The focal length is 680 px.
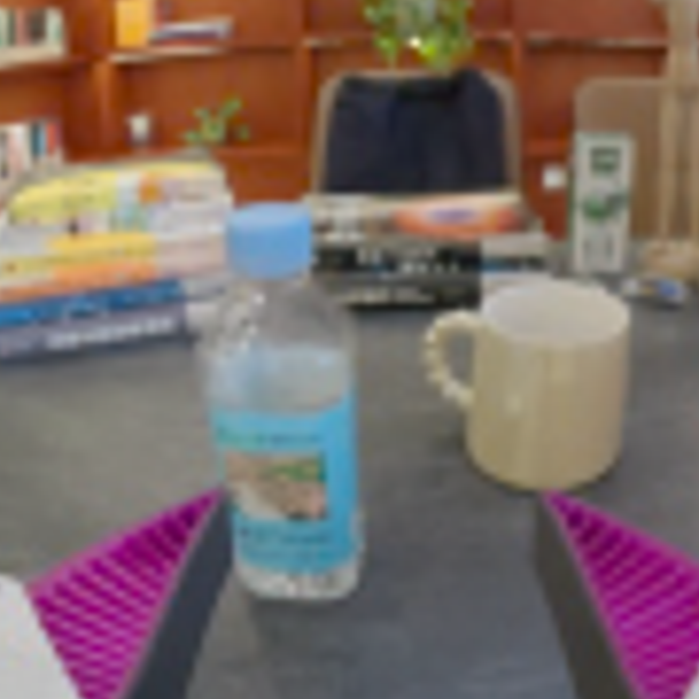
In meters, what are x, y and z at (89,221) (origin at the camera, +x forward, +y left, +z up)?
(0.551, 0.226, 0.104)

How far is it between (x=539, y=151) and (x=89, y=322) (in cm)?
224.8

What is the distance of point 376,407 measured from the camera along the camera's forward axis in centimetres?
42.8

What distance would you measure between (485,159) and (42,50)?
79.41 inches

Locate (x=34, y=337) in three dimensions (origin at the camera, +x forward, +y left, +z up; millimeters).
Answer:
(505, 252, 1)

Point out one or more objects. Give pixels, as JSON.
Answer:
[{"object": "water bottle", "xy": [283, 446]}]

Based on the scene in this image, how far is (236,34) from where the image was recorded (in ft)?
8.184

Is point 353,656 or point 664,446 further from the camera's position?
point 664,446

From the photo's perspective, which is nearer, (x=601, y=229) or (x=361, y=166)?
(x=601, y=229)

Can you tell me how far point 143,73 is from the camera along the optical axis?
261.2 centimetres

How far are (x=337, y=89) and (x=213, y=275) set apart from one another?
76.4 cm

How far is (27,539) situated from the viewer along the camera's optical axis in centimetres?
31.4

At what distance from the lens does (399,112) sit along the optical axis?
115.9cm

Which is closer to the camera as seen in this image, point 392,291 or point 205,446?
point 205,446

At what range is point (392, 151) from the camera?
116.0 centimetres

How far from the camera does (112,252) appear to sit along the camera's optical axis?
54.0cm

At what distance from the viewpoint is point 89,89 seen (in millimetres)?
2557

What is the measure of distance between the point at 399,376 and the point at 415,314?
10.2 centimetres
